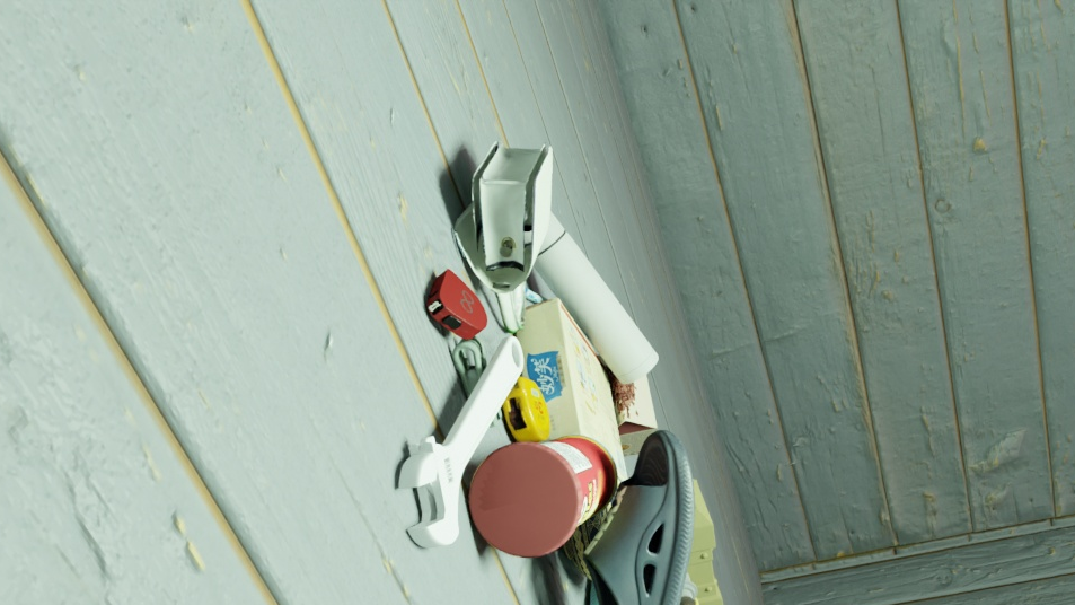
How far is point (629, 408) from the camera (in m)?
1.25
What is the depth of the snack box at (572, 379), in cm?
110.0
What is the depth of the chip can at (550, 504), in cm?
87.0
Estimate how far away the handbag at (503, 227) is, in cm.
98.0
